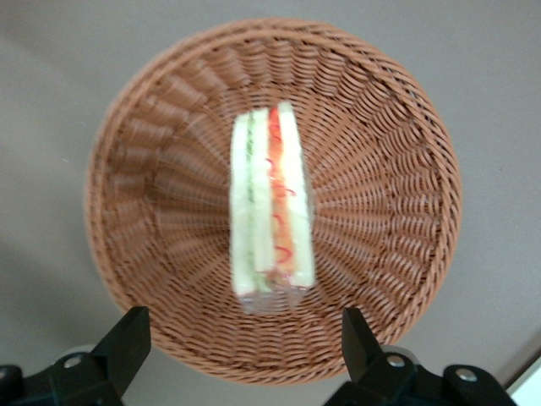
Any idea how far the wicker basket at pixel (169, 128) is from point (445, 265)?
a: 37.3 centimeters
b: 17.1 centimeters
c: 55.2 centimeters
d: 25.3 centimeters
d
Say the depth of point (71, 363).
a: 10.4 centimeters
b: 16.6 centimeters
a
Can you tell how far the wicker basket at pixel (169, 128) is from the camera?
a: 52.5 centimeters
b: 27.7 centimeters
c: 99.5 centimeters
b
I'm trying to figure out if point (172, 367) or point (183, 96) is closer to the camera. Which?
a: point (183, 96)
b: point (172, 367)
a
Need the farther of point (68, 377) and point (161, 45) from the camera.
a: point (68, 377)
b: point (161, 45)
b
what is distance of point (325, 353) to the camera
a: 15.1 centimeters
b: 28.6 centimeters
b
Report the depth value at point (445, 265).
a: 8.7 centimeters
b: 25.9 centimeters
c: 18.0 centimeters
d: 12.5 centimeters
b
